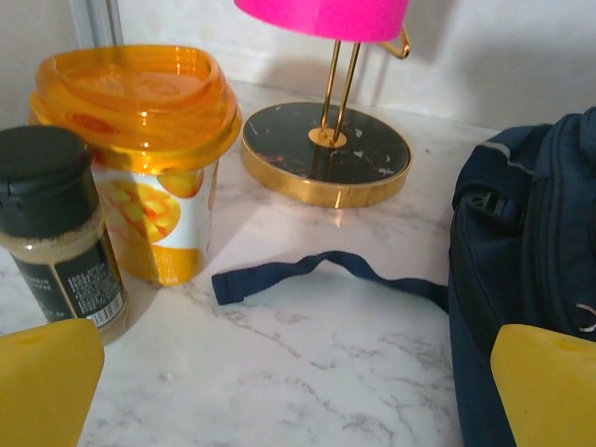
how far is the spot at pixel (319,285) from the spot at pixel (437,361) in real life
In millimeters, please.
79 mm
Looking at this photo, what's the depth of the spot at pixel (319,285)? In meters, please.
0.243 m
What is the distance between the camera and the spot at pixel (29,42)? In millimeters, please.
360 mm
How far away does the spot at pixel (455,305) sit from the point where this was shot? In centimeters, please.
22.6 cm
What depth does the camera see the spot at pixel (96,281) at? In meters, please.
0.170 m
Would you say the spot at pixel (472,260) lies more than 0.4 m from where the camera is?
no
